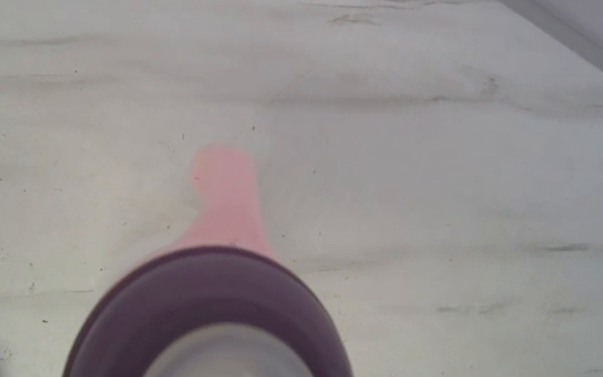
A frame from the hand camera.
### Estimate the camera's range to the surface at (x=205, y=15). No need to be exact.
0.25 m

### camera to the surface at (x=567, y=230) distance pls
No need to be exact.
0.32 m

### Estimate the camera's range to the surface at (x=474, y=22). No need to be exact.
0.31 m

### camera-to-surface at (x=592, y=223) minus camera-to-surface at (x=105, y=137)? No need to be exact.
0.10 m

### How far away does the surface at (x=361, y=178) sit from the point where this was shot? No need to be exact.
0.27 m

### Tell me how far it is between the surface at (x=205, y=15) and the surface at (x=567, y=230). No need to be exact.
0.26 m

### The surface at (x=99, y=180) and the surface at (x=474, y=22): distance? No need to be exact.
0.25 m

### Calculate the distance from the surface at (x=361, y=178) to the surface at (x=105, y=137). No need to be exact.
0.15 m

